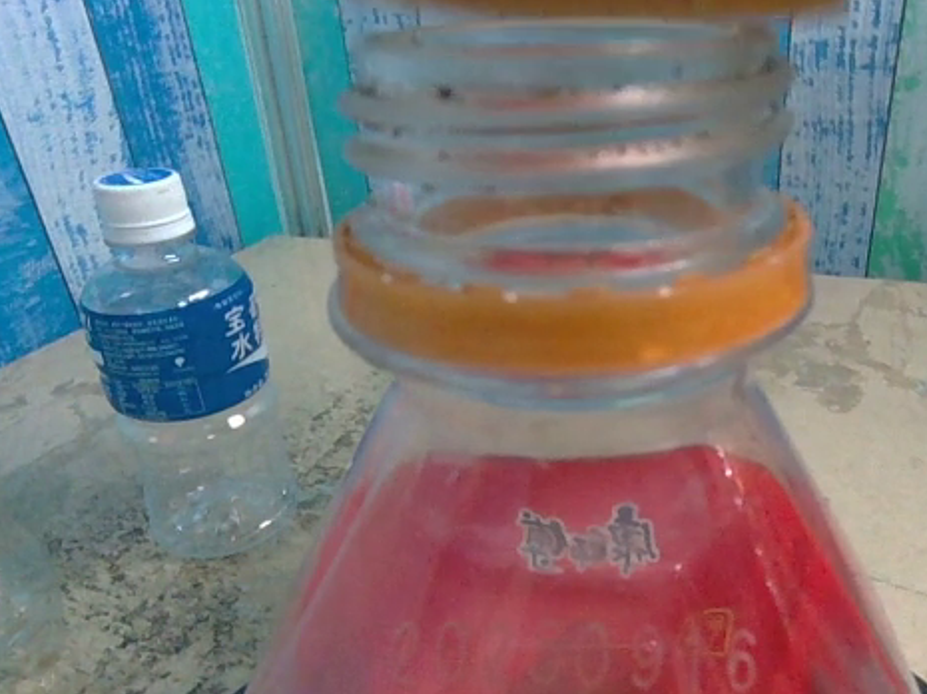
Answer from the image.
The blue-labelled bottle near [170, 318] is bigger than the cap near [140, 204] in real life: true or false?
=> True
In the sentence 'the blue-labelled bottle near [170, 318] is ___ than the cap near [140, 204]', which word makes the sentence true, smaller or bigger?
=> Bigger
